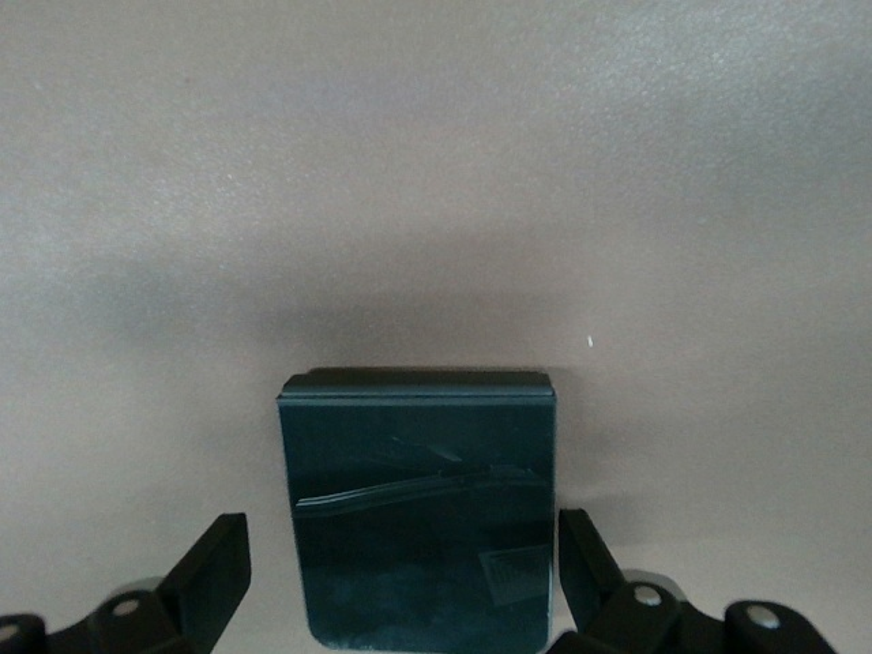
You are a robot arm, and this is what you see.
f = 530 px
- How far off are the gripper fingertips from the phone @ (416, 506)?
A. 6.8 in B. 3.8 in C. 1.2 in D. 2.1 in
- C
